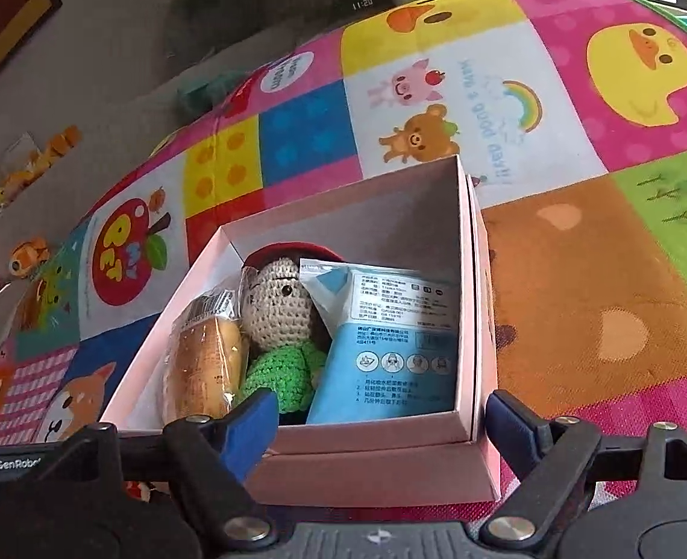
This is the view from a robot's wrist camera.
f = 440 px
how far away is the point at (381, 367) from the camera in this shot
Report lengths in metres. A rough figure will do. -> 0.18m
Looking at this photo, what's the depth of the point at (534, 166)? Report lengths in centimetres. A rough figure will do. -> 33cm
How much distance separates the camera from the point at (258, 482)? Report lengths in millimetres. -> 172mm
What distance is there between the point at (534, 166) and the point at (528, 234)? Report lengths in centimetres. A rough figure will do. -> 8cm
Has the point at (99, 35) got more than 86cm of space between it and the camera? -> yes
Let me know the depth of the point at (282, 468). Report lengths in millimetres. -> 160mm
